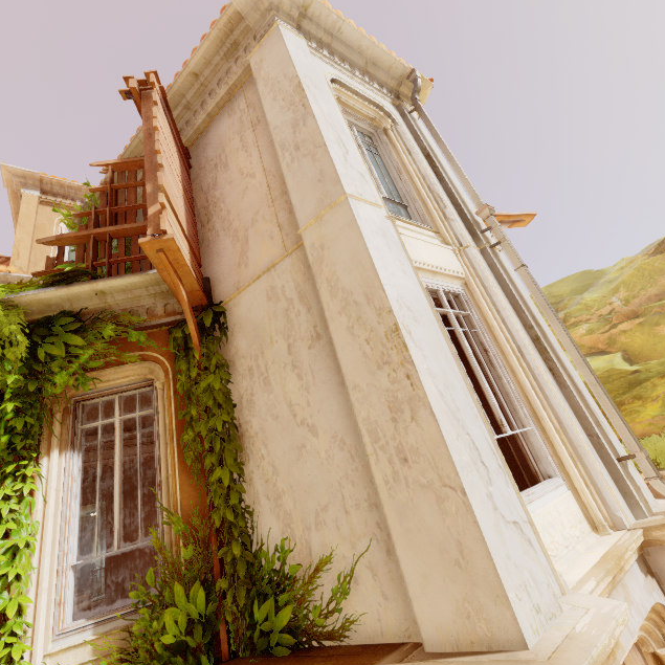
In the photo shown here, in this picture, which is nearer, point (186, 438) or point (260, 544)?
point (260, 544)

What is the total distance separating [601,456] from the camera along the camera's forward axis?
3.90m

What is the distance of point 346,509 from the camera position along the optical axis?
3.01 m

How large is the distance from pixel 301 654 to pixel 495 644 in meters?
1.69

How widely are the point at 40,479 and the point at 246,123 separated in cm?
577

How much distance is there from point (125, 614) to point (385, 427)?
3621mm

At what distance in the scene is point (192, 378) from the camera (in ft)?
14.4

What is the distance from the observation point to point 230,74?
576 centimetres

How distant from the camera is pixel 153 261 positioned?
3.92 meters

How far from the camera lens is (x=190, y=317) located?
14.4 ft

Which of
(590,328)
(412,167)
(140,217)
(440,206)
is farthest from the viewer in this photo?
(590,328)

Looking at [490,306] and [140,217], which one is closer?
[490,306]

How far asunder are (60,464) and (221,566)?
2503 millimetres

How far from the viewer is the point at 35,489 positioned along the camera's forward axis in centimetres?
388

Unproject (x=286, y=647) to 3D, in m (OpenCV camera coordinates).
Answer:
(-0.41, 2.80, 2.97)

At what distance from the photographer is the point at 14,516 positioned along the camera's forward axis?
3681 millimetres

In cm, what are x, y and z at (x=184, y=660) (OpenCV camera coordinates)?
(-139, 310, 316)

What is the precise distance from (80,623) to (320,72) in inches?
316

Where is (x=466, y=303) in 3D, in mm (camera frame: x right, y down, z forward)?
(1896, -412, 4731)

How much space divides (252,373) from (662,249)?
2165 cm

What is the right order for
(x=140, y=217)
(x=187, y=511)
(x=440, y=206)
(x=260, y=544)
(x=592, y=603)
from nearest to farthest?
(x=592, y=603)
(x=260, y=544)
(x=187, y=511)
(x=440, y=206)
(x=140, y=217)

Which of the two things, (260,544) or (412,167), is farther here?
(412,167)

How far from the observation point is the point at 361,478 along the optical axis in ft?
9.78
